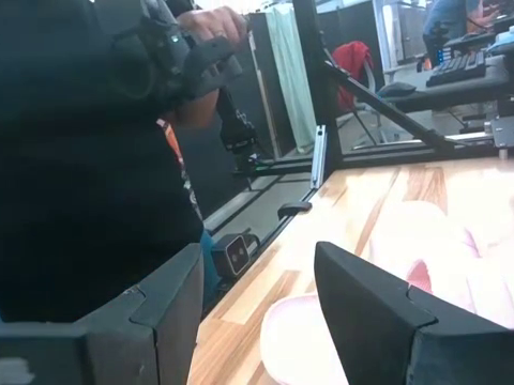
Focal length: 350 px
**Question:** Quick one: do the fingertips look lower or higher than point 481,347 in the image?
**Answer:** The fingertips are higher in the image.

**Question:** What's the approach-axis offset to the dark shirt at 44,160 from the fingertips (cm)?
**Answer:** 32.0 cm in the pointing direction.

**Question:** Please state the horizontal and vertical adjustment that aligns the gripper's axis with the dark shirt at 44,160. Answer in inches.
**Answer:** It's 9.4 in to the left and 2.2 in down in the gripper's frame.

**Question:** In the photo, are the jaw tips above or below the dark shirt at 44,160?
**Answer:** The jaw tips appear below the dark shirt at 44,160 in the photo.

